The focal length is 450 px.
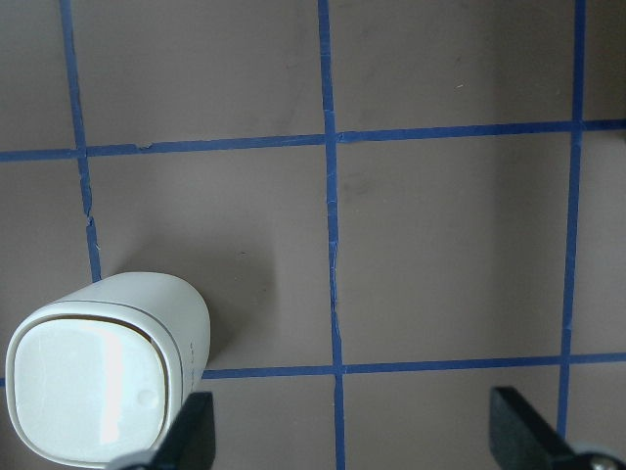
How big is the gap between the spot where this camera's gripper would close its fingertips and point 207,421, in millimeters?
50

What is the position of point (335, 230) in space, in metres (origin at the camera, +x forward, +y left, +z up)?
(0.451, -0.017, 0.001)

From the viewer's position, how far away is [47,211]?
0.449 metres

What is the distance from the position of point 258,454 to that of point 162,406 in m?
0.198

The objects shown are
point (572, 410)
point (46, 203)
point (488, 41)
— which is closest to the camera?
point (488, 41)

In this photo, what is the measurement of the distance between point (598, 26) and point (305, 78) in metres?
0.275

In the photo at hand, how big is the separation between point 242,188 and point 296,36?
151 millimetres

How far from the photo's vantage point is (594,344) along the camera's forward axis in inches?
18.42

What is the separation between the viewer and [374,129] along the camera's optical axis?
43.4 centimetres

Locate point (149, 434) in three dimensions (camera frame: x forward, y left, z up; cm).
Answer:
(34.1, 12.8, -15.3)

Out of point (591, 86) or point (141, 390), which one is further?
point (591, 86)

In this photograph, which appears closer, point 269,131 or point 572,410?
point 269,131

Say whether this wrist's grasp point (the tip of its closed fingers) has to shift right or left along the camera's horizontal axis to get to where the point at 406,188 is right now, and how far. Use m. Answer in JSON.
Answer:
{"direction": "right", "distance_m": 0.075}

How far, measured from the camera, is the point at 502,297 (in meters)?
0.461

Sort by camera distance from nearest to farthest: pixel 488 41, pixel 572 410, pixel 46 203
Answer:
pixel 488 41 → pixel 46 203 → pixel 572 410

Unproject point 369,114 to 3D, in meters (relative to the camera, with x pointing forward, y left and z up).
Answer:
(0.431, -0.048, 0.112)

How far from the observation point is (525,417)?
0.406 ft

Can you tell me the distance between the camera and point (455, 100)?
1.404ft

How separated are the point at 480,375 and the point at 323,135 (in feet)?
0.976

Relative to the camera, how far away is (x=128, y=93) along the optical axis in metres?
0.429

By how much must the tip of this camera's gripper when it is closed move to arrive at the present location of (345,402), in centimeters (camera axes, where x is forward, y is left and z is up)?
(32.2, -1.8, -12.2)

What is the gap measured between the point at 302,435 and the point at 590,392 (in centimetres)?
31.0

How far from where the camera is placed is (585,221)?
44.6cm

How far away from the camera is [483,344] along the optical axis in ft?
1.540

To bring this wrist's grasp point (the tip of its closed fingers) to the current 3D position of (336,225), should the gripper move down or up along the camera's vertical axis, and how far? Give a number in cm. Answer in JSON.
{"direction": "up", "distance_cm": 6.6}
